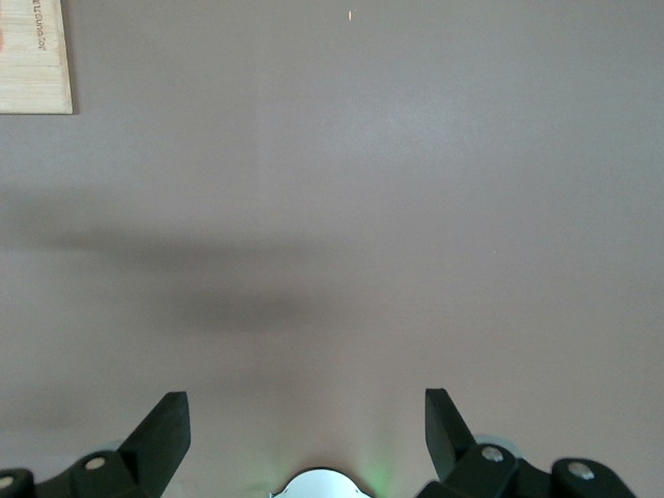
**The point at [537, 284] is less than 400 millimetres from camera, true? (Y/N)**
N

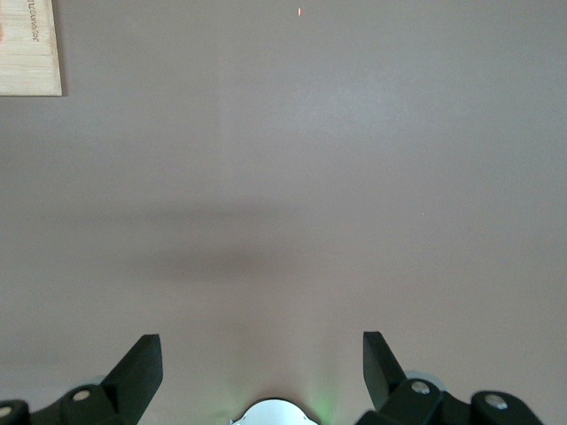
**The point at [102, 257] is less than 1300 millimetres from camera, true? (Y/N)**
Y

